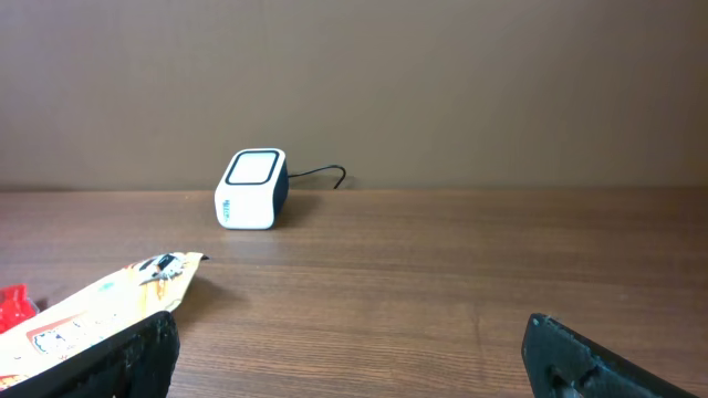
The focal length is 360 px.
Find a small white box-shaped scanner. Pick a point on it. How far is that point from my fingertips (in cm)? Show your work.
Where the fingertips would meet: pixel (349, 329), depth ~ 9.5 cm
Small white box-shaped scanner: pixel (251, 189), depth ~ 51.3 cm
Ahead = object depth - fingertip depth = 51.3 - 9.5 = 41.8 cm
Right of the fingertips ~ -14.1 cm
Down from the fingertips ~ -4.7 cm
Distance = sqrt(ahead**2 + right**2 + down**2) = sqrt(41.8**2 + (-14.1)**2 + (-4.7)**2) = 44.4 cm
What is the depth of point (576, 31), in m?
0.50
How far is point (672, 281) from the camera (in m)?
0.37
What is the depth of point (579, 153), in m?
0.57
